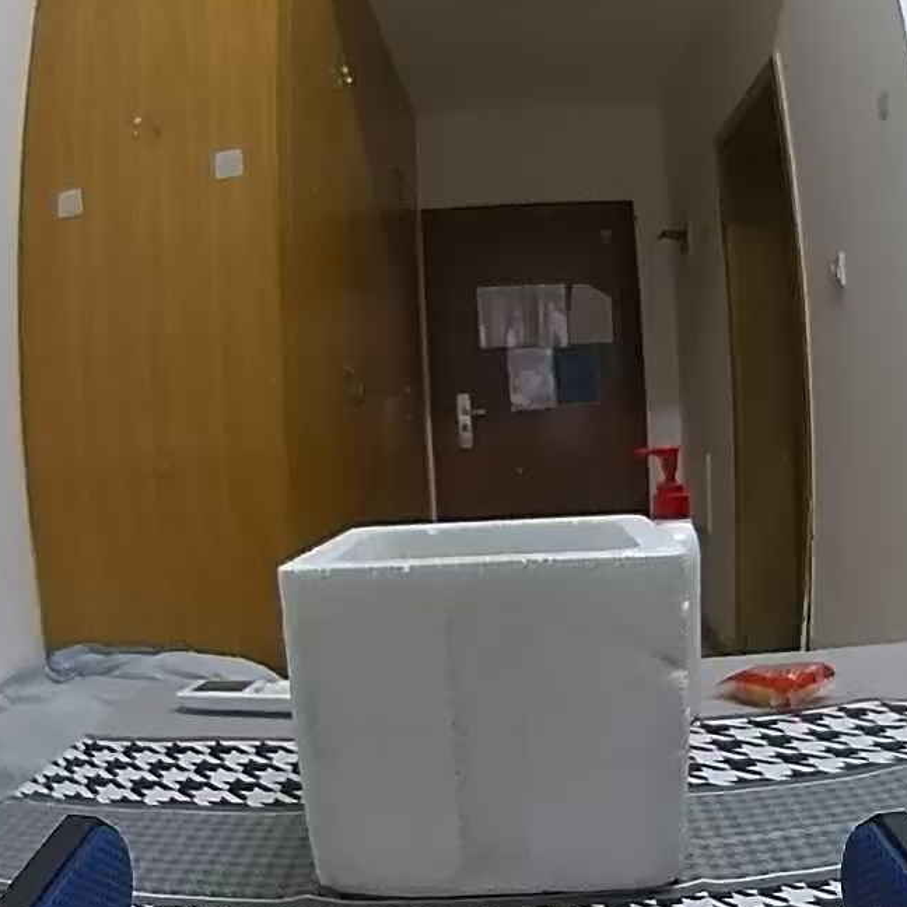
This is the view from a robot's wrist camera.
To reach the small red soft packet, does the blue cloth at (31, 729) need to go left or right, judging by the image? right
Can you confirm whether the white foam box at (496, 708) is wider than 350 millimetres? no
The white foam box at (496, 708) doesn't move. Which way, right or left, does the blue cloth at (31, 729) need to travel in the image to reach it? right
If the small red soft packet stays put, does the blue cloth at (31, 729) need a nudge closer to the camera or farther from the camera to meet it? closer
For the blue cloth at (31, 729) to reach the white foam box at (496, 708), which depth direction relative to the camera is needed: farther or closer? closer
